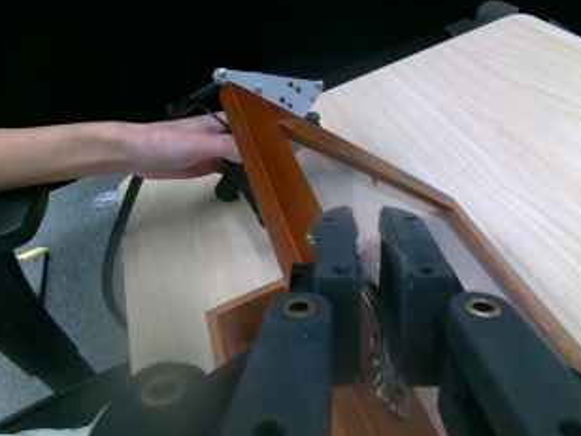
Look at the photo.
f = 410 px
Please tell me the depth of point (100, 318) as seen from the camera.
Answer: I'd say 1274 millimetres.
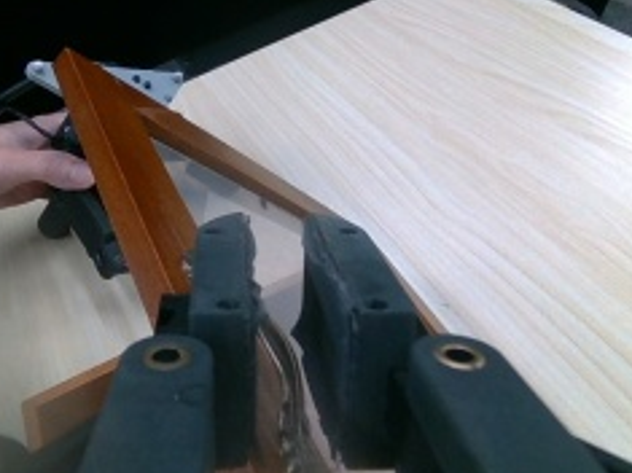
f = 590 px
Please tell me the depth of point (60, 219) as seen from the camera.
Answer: I'd say 408 millimetres.
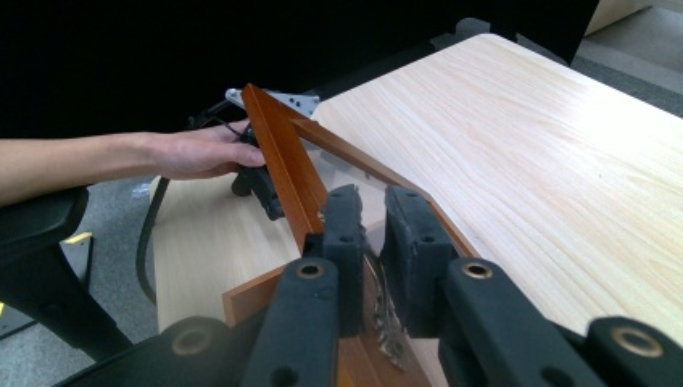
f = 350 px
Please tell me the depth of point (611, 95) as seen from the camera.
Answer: I'd say 436 millimetres.
